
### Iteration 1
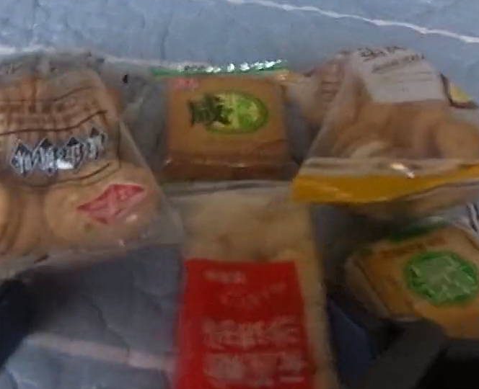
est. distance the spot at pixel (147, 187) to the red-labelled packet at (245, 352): 51 mm
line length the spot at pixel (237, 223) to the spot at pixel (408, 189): 48 mm

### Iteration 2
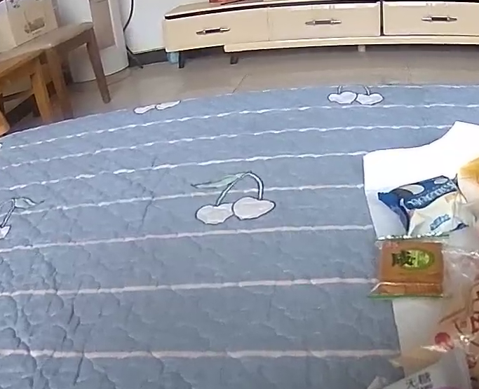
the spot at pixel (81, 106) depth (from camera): 2572 mm
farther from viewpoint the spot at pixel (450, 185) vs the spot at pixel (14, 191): the spot at pixel (14, 191)
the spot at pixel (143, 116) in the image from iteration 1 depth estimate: 195 mm
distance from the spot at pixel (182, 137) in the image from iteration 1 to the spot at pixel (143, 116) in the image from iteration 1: 24 mm
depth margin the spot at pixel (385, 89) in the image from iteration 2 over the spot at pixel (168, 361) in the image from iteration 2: 359 mm
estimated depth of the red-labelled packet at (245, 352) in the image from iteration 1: 122 mm
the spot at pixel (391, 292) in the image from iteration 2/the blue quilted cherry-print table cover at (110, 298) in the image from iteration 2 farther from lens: the blue quilted cherry-print table cover at (110, 298) in the image from iteration 2
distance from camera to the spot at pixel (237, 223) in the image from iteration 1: 146 mm
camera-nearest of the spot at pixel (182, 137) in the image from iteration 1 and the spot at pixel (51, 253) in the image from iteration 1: the spot at pixel (51, 253) in the image from iteration 1
